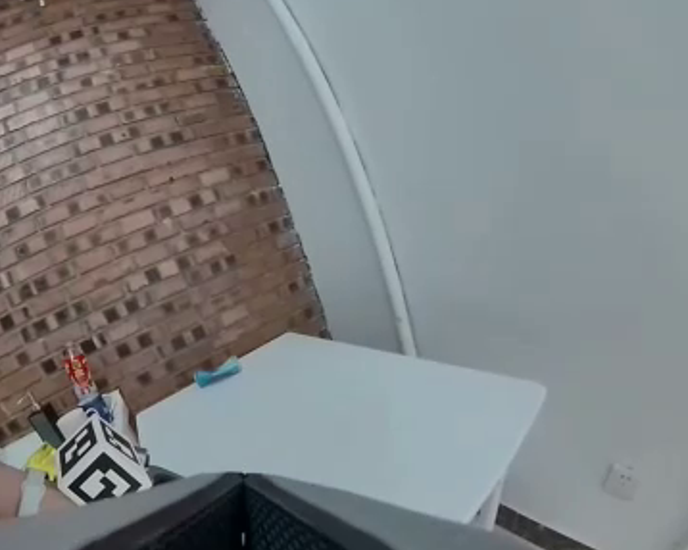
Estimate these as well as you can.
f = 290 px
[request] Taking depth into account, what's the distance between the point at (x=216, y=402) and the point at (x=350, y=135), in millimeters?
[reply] ~807 mm
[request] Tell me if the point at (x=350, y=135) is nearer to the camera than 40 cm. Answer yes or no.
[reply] No.
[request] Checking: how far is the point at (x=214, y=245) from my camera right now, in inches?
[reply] Roughly 37.0 in from the viewpoint.
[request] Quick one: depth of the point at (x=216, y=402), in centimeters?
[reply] Approximately 63.6 cm.
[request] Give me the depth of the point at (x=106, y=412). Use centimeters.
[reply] About 56.5 cm.
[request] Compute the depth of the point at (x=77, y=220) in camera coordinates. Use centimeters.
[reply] Roughly 64.4 cm.
